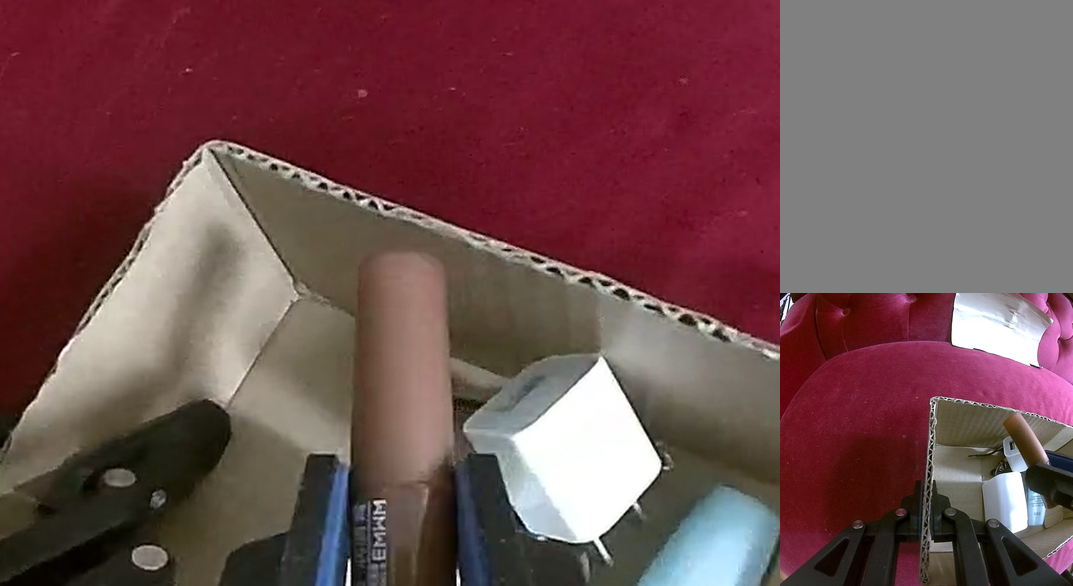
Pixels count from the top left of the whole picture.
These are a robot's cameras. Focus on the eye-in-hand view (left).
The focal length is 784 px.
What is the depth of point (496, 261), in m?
0.146
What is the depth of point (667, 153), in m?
0.220
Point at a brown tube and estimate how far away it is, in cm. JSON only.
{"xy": [405, 414], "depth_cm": 12.2}
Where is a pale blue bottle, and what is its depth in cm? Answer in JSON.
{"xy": [709, 566], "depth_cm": 14.7}
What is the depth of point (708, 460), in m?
0.173
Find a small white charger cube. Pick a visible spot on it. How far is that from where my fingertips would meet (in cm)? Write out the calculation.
Where the fingertips would meet: pixel (409, 492), depth ≈ 12.9 cm
Small white charger cube: pixel (576, 446), depth ≈ 15.2 cm
Ahead = object depth - fingertip depth = 15.2 - 12.9 = 2.3 cm
Right of the fingertips ≈ 3.4 cm
Down from the fingertips ≈ -0.3 cm
Distance = √(ahead² + right² + down²) = √(2.3² + 3.4² + (-0.3)²) = 4.1 cm
